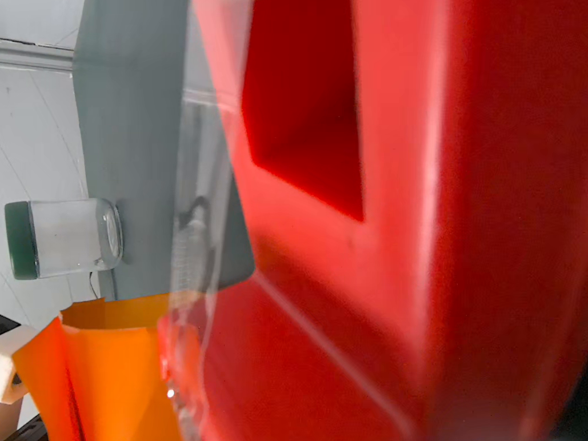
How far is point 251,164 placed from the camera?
0.224 feet

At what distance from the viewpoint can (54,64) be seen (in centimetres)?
70.2

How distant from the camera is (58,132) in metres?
0.716

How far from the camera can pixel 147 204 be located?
34.7 centimetres

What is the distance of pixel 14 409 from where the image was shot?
0.689ft

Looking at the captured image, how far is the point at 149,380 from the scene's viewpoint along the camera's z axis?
4.82 inches

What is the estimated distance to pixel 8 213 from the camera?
0.399 meters

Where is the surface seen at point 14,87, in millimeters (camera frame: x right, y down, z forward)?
(-497, -218, 681)

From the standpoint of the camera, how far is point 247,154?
0.068 meters

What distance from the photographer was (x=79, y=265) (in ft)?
1.451

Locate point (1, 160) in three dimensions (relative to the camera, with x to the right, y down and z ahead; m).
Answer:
(-0.518, -0.098, 0.665)
